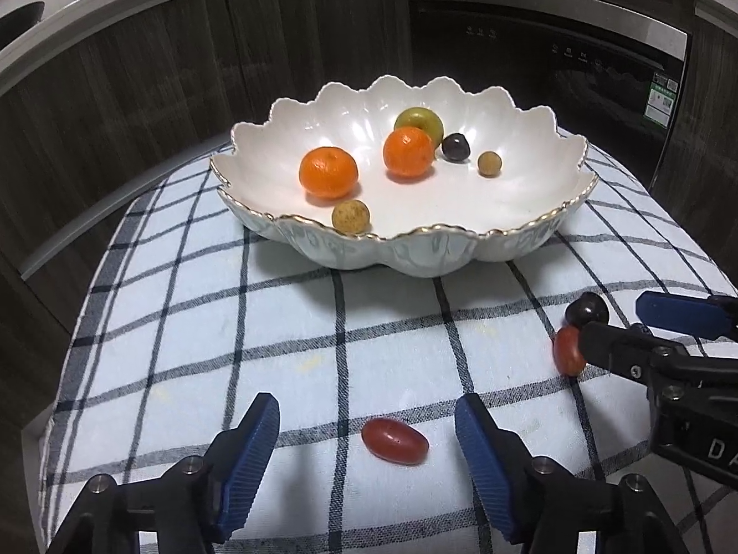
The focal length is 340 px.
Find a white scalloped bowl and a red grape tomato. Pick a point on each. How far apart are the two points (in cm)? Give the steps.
White scalloped bowl: at (410, 237), depth ≈ 14.0 cm
Red grape tomato: at (396, 440), depth ≈ 13.6 cm
Difference in the image plane ≈ 8.5 cm
Depth difference = 14.0 - 13.6 = 0.4 cm
Straight-line distance = √(difference in the image plane² + depth difference²) = √(8.5² + 0.4²) = 8.5 cm
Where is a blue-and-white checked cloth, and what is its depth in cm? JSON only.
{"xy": [316, 334], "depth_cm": 19.1}
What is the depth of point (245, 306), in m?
0.206
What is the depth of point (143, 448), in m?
0.146
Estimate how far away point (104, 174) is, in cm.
44.7
